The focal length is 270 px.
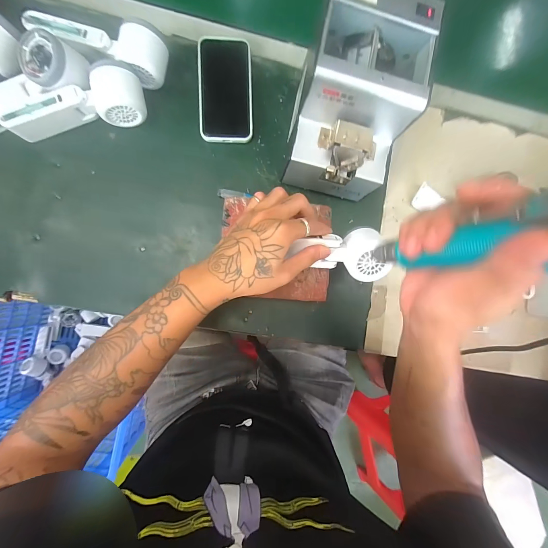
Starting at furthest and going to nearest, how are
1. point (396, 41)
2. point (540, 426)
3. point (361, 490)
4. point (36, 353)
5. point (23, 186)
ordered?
point (361, 490), point (36, 353), point (540, 426), point (23, 186), point (396, 41)

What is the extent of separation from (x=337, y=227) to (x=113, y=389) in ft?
1.140

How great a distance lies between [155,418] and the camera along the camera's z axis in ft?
1.626

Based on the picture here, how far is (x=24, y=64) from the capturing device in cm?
32.1

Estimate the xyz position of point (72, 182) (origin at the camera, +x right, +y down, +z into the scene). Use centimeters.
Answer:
(-27.6, -12.6, 36.9)

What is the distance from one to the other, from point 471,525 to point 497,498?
0.751 m

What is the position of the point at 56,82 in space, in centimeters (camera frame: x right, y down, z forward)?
(-26.6, -23.3, 33.0)

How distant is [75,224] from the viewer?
1.218 feet

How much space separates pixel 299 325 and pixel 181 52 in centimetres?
42.5

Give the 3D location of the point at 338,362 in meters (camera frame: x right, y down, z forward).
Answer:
(0.138, 0.190, 0.580)

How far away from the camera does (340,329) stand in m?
0.406

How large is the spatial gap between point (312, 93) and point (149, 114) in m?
0.238

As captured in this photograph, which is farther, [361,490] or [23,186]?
[361,490]

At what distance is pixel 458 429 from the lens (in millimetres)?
289

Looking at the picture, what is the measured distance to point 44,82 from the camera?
12.89 inches

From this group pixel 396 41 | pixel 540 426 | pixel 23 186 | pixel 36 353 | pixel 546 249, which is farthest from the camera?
pixel 36 353

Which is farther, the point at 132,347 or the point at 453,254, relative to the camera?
the point at 132,347

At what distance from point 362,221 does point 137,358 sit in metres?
0.350

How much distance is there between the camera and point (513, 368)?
435 mm

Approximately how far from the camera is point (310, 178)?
1.192 ft

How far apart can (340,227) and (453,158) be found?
0.758 feet

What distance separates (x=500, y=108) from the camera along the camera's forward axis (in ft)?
1.469

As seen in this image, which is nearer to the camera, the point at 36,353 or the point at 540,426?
the point at 540,426
